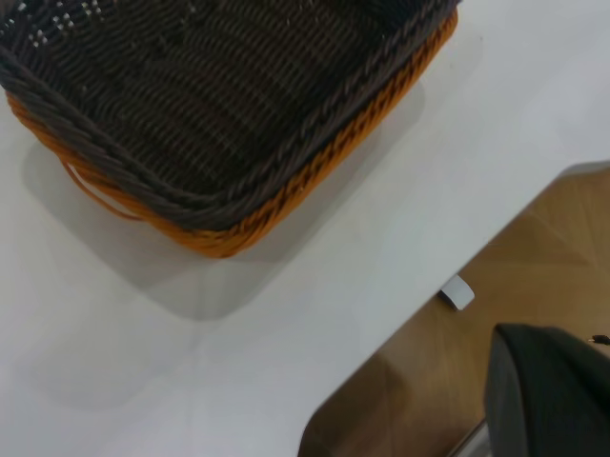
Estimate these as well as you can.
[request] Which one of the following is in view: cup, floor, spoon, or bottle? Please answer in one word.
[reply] Floor
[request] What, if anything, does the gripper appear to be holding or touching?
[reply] The gripper does not appear to be holding or touching anything.
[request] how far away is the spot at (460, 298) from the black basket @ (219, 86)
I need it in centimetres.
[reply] About 116.5 centimeters, straight-line.
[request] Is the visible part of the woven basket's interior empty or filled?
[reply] It is empty.
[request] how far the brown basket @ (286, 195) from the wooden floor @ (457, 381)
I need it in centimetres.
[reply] About 116.6 centimeters apart.
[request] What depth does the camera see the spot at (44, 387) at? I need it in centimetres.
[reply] 37.9 centimeters from the camera.
